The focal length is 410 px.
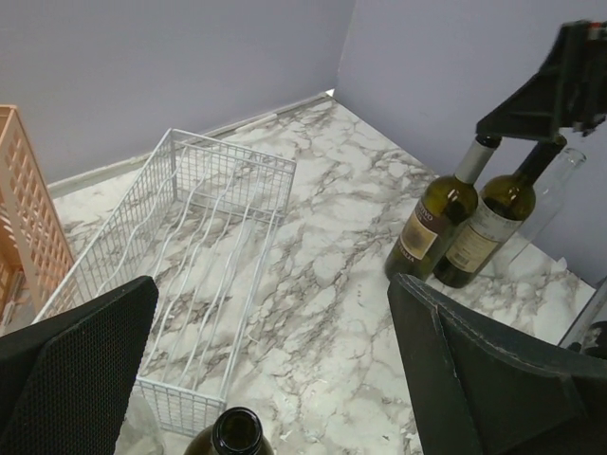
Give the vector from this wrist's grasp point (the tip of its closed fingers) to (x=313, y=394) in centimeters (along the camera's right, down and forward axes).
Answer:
(2.4, 20.1, 39.3)

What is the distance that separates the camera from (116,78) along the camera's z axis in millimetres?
662

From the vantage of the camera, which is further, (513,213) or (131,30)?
(131,30)

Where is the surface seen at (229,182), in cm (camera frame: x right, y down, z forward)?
(-13.9, -8.4, 76.3)

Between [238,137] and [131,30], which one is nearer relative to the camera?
[131,30]

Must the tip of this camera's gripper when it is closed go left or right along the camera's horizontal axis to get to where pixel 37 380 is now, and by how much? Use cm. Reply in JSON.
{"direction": "left", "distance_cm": 4.1}

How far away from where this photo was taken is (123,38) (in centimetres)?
62.8

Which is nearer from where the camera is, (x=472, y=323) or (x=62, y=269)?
(x=472, y=323)

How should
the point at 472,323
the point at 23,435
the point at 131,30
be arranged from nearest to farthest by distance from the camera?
the point at 23,435, the point at 472,323, the point at 131,30

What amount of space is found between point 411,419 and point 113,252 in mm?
495

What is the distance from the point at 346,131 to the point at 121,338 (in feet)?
2.953

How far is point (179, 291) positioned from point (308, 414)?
252mm

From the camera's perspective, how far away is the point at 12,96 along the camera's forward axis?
571 mm

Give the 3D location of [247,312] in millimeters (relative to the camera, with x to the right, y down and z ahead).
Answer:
(-83, 125, 602)

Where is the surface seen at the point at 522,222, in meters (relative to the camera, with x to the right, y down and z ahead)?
(0.309, -0.007, 0.587)

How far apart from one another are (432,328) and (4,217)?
55.5 centimetres

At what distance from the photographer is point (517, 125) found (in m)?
0.415

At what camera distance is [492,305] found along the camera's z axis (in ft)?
2.293

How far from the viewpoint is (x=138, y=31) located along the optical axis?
2.093 ft

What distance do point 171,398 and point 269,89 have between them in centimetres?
72.5

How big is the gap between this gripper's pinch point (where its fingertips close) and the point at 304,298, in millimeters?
499

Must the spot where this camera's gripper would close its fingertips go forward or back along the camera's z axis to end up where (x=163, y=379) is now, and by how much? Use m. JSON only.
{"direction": "forward", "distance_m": 0.366}

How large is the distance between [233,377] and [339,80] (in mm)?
816

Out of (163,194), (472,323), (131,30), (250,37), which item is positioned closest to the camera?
(472,323)

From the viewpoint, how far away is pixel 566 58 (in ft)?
1.172

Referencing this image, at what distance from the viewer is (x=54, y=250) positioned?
0.494 metres

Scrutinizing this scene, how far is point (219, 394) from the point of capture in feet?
1.674
